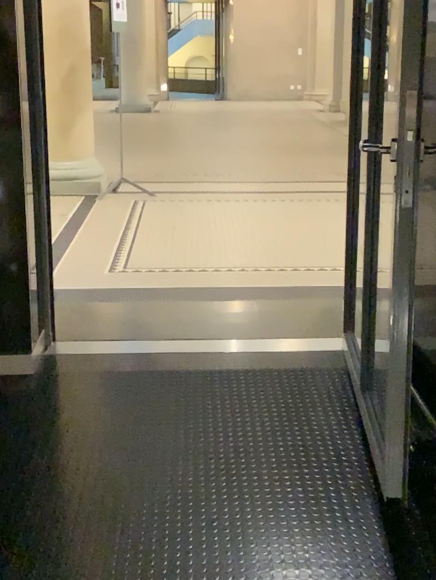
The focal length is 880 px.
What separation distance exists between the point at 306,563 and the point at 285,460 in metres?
0.56

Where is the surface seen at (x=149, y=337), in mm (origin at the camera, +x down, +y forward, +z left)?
(218, 4119, 317)

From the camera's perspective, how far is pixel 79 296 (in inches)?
184

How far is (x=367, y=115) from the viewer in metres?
2.98

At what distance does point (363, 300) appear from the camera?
320 centimetres

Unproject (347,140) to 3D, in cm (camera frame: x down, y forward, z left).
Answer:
(-53, 305, -46)

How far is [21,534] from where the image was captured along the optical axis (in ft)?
8.63

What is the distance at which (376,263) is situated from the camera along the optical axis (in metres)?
3.11

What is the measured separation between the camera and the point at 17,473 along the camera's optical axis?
116 inches

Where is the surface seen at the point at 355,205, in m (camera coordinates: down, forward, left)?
(-0.30, 3.09, -0.49)

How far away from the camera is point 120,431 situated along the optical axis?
10.6 ft

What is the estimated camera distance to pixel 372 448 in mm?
2846

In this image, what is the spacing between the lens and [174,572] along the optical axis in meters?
2.46
